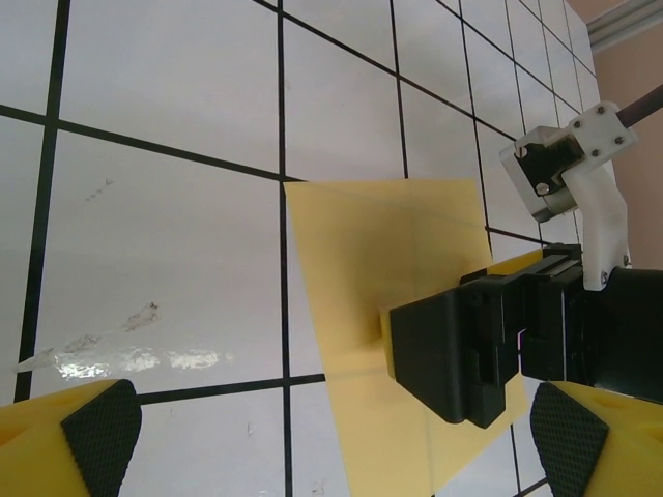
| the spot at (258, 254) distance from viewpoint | 7.6 inches. |
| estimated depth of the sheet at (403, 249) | 10.3 inches. |
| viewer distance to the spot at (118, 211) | 6.2 inches. |
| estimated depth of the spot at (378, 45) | 11.2 inches. |
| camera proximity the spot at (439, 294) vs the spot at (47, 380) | The spot at (47, 380). |
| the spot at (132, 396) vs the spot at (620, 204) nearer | The spot at (132, 396). |
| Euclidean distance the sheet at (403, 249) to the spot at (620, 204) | 4.7 inches. |
